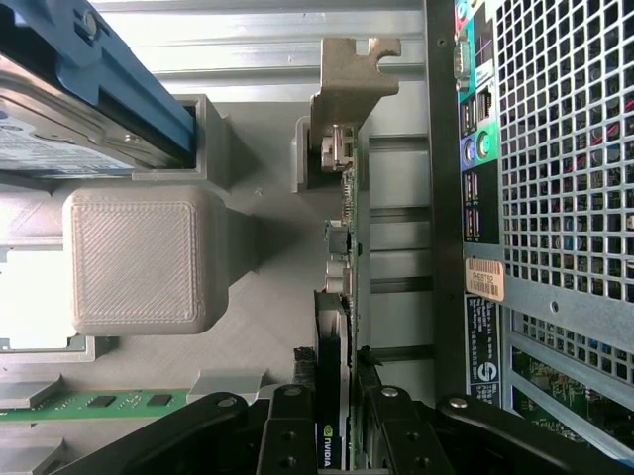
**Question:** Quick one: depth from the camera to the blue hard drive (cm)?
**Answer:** 9.0

